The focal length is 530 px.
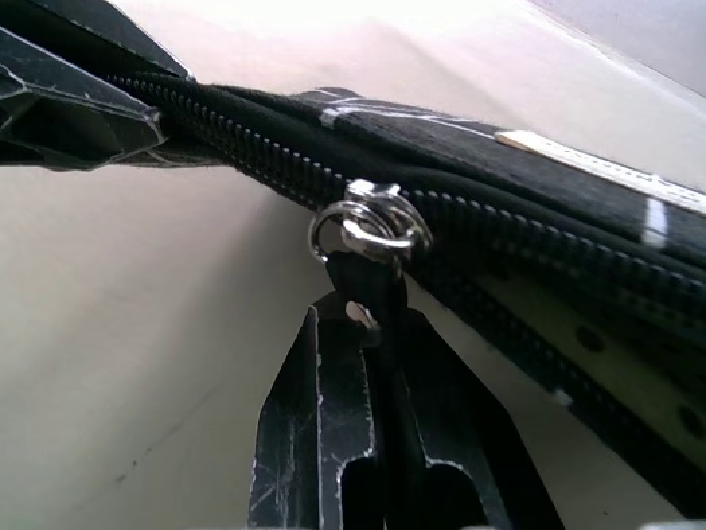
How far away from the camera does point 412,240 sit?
0.071 metres

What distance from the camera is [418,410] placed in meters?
0.064

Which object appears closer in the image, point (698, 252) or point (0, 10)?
point (698, 252)

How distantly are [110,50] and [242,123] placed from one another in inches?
1.44

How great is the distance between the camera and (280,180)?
0.258ft

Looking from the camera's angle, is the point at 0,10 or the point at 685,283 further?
the point at 0,10

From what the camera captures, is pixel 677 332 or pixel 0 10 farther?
pixel 0 10

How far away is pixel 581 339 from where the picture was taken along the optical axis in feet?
0.231

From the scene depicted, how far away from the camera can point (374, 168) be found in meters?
0.074

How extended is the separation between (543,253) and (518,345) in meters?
0.014

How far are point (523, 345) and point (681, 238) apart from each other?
0.023m

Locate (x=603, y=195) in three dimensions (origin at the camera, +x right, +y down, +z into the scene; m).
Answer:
(0.033, -0.009, 0.071)

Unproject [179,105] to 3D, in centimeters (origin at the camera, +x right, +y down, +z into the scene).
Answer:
(-3.1, -2.9, 9.3)

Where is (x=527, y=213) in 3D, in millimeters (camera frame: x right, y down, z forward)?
(21, -6, 66)

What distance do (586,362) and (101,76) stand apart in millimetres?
97

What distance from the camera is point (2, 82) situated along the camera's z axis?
3.21 inches

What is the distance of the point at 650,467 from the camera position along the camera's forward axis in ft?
0.235

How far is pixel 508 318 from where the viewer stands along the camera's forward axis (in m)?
0.073

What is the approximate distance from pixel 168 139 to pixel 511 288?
6.9 cm

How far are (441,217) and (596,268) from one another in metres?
0.019

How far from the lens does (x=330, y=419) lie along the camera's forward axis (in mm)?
62
